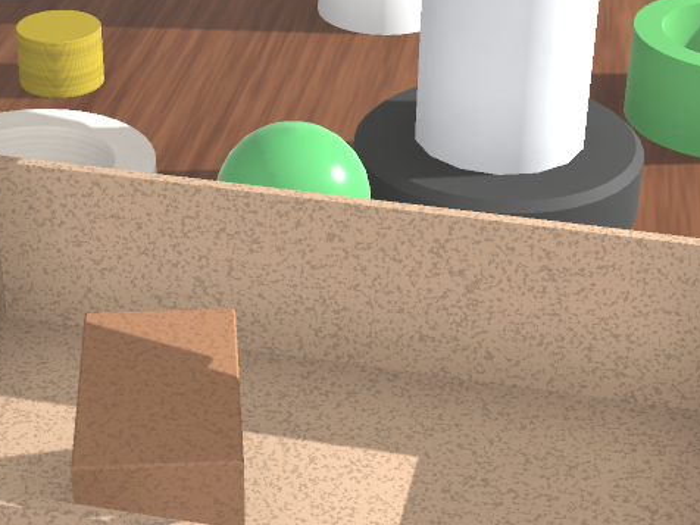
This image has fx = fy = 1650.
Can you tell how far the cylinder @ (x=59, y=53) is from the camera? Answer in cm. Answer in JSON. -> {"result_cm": 85}
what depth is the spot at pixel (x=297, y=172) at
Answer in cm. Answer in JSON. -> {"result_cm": 67}
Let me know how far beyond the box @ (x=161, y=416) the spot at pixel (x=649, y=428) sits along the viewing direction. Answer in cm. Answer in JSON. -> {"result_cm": 10}
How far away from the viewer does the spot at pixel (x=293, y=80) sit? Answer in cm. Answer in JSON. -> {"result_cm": 89}
